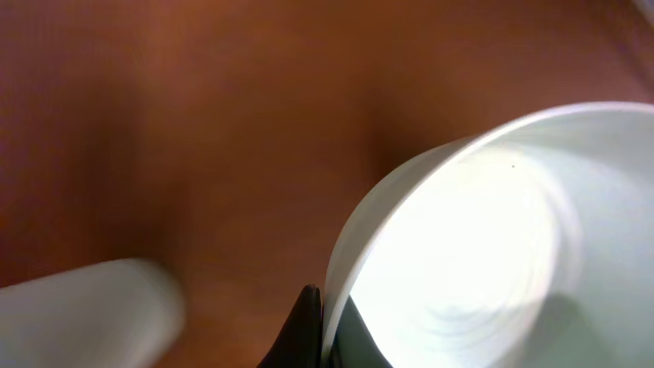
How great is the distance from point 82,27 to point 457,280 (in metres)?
0.236

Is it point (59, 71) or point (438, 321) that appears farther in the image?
point (59, 71)

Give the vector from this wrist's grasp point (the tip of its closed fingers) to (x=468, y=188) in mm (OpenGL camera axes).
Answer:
(53, 32, -28)

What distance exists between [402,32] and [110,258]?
0.681 feet

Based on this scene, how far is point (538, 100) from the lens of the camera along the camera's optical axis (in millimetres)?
135

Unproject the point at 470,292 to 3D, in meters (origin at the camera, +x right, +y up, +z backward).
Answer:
(0.058, -0.044, -0.136)

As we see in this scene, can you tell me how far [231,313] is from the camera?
0.185m

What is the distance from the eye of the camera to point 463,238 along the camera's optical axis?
0.422 feet

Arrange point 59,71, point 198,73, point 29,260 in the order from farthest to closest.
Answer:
point 29,260 → point 59,71 → point 198,73

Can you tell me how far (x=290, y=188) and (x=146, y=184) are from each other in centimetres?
8.7

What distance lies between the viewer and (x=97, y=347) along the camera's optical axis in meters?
0.146

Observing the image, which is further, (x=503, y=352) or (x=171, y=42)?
(x=171, y=42)

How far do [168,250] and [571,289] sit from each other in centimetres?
20.1

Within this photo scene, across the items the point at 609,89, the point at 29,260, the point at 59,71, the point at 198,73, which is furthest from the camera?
the point at 29,260

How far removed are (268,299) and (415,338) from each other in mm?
80

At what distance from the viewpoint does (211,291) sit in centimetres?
18.6

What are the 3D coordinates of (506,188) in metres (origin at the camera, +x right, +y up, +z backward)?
(0.067, -0.001, -0.125)

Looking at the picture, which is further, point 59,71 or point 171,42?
point 59,71

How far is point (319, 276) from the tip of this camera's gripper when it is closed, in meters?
0.075

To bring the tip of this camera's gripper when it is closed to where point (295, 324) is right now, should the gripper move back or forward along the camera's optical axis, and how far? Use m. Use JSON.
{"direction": "back", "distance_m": 0.026}

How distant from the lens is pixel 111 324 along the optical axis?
0.157 m

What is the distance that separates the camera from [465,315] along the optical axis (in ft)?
0.453

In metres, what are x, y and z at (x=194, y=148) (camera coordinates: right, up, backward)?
(-0.072, 0.019, -0.177)

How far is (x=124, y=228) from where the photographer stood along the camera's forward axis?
0.642 feet

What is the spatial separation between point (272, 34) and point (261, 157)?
0.197 feet

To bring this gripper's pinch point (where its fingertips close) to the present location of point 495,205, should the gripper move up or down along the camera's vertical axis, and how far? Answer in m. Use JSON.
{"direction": "up", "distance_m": 0.026}

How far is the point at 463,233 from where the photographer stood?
5.05 inches
